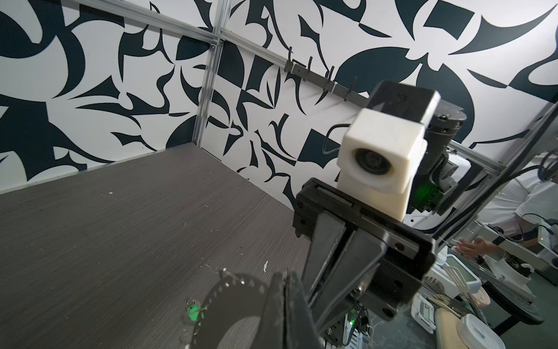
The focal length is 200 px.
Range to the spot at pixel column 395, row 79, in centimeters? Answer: 60.7 cm.
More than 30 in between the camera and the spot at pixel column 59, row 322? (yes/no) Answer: no
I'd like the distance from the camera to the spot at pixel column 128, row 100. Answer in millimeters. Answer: Roughly 635 mm from the viewpoint.
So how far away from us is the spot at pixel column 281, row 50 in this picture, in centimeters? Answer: Maybe 71.9 cm.
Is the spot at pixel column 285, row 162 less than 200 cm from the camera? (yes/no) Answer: yes
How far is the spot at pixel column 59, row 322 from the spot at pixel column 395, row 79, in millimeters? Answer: Roughly 901 mm.
